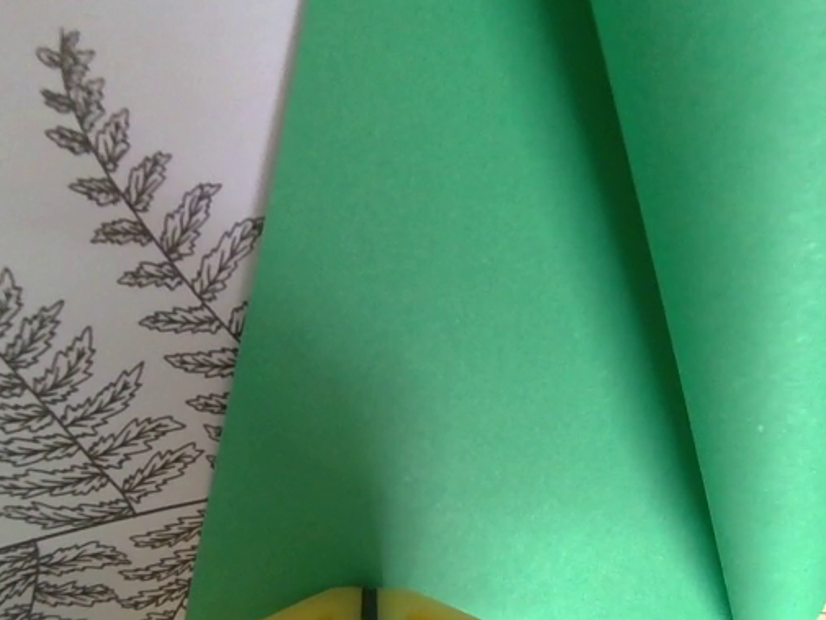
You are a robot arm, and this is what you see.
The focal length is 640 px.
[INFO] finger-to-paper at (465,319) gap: 4.6 cm
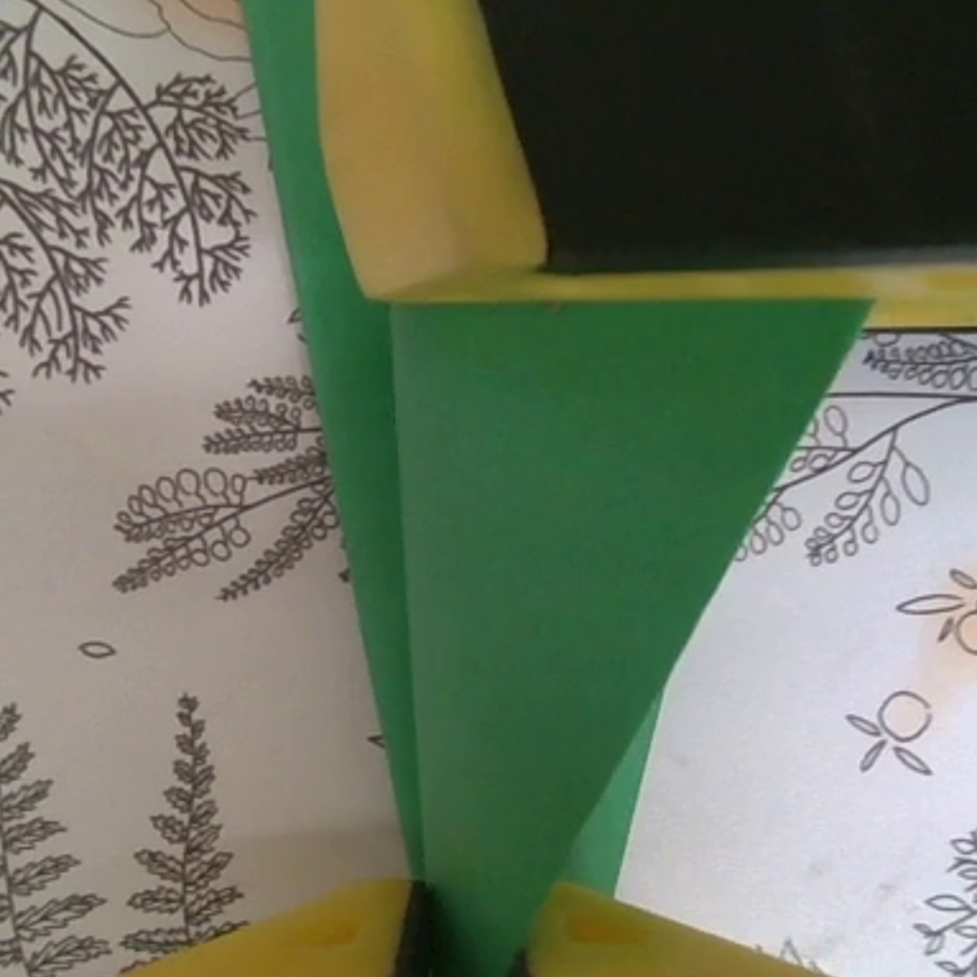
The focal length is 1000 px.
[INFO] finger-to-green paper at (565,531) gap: 4.3 cm
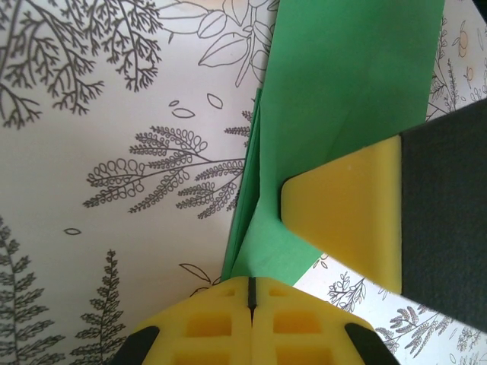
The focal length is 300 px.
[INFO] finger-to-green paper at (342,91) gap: 7.9 cm
